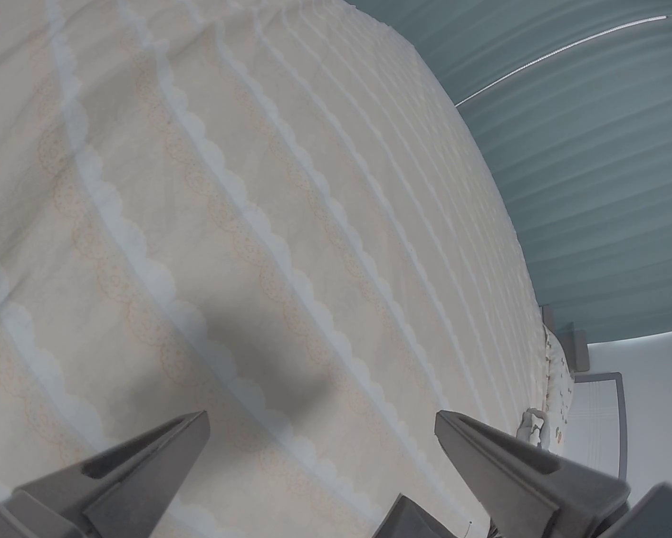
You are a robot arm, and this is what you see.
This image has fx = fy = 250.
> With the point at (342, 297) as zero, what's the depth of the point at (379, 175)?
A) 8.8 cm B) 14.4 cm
A) 8.8 cm
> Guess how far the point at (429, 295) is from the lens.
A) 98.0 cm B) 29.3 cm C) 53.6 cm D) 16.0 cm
B) 29.3 cm
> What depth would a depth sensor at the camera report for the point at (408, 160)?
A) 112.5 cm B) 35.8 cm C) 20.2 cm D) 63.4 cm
B) 35.8 cm
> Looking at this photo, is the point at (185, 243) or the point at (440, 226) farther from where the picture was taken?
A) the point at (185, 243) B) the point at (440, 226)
B) the point at (440, 226)
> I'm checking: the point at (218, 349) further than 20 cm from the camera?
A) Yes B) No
B) No
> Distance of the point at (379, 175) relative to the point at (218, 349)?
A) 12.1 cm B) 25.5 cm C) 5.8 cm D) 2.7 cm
B) 25.5 cm
